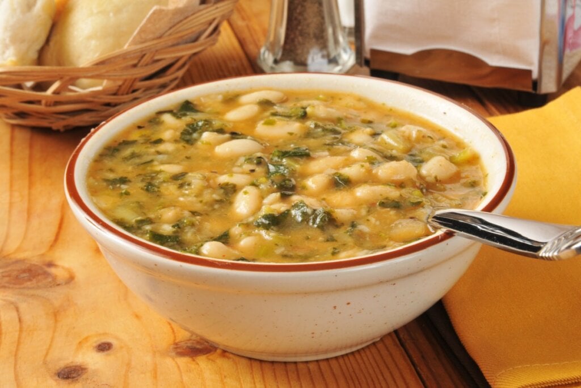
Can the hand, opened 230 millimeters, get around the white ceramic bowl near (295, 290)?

yes

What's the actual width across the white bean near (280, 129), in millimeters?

8 millimeters

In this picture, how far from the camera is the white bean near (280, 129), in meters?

0.475 meters

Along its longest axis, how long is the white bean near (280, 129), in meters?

0.021 meters

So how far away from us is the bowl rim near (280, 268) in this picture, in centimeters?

35.6 centimeters

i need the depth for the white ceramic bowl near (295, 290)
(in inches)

14.1 inches

